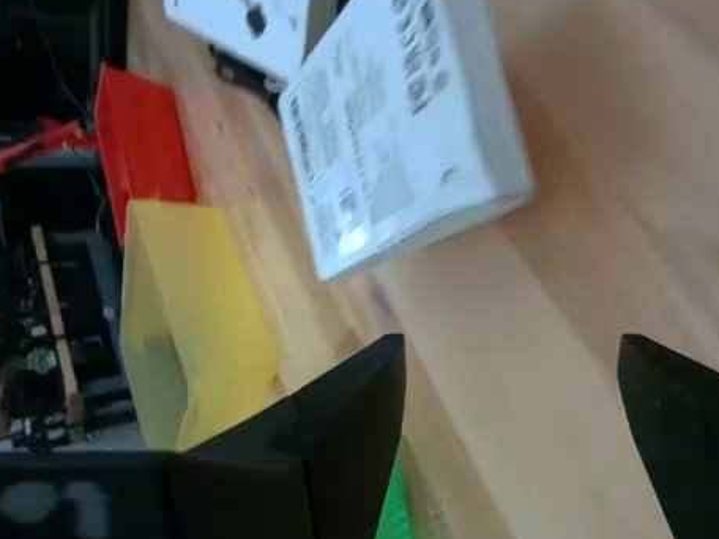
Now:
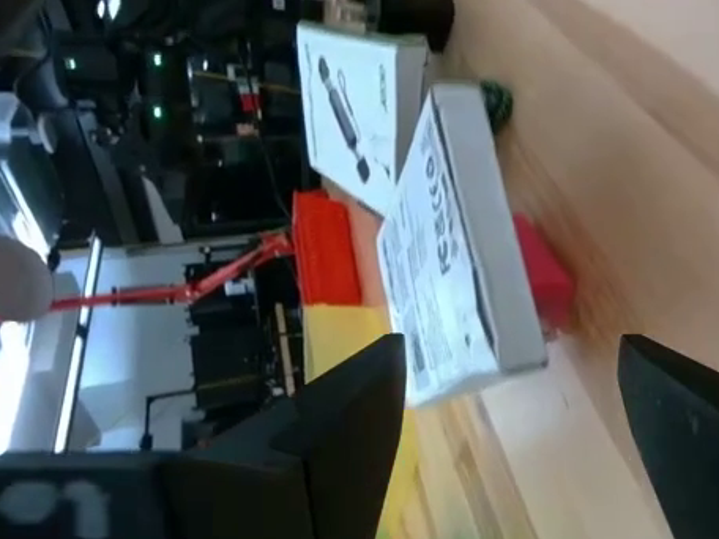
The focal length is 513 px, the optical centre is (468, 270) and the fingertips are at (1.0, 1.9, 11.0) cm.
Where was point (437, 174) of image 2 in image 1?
[413, 4]
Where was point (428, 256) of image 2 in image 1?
[387, 98]
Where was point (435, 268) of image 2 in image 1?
[401, 110]
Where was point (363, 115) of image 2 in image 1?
out of view
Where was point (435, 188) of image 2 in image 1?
[408, 20]
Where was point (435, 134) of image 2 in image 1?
out of view
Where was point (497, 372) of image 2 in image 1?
[490, 201]
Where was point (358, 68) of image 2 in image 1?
out of view
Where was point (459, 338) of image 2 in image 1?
[432, 177]
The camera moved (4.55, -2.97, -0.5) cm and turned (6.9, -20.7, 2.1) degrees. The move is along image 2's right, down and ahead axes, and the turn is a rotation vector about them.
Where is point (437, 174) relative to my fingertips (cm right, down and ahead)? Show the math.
Match in image 1: (413, 4)
Lens distortion: small
With the camera's turn undone = (413, 4) rotated by (-6.9, 20.7, -2.1) degrees = (591, 72)
Disparity in x = 591 - 437 = 154 px
Pixels from centre = 591 - 468 = 123 px
Depth = (focal length · move right - pixels from centre · move ahead) / disparity = (513 · 4.55 - 123 · (-0.5)) / 154 = (2334.15 - (-61.5)) / 154 = 2395.65 / 154 = 15.6 cm
Right of the camera = (x - centre x) · depth / focal length = (437 - 468) · 15.6 / 513 = -0.9 cm
Down from the camera = (y - centre y) · depth / focal length = (174 - 270) · 15.6 / 513 = -2.9 cm
Offset = (right, down, depth) - fingertips = (-0.9, -2.9, 15.6) - (1.0, 1.9, 11.0) = (-1.9, -4.8, 4.6) cm
If I closed now, would that point be between the fingertips? no
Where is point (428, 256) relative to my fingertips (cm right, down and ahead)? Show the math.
Match in image 1: (387, 98)
Lens distortion: small
With the camera's turn undone = (387, 98) rotated by (-6.9, 20.7, -2.1) degrees = (569, 164)
Disparity in x = 569 - 428 = 141 px
Pixels from centre = 569 - 468 = 101 px
Depth = (focal length · move right - pixels from centre · move ahead) / disparity = (513 · 4.55 - 101 · (-0.5)) / 141 = (2334.15 - (-50.5)) / 141 = 2384.65 / 141 = 16.9 cm
Right of the camera = (x - centre x) · depth / focal length = (428 - 468) · 16.9 / 513 = -1.3 cm
Down from the camera = (y - centre y) · depth / focal length = (256 - 270) · 16.9 / 513 = -0.5 cm
Offset = (right, down, depth) - fingertips = (-1.3, -0.5, 16.9) - (1.0, 1.9, 11.0) = (-2.3, -2.4, 5.9) cm
If I closed now, would that point be between the fingertips? no
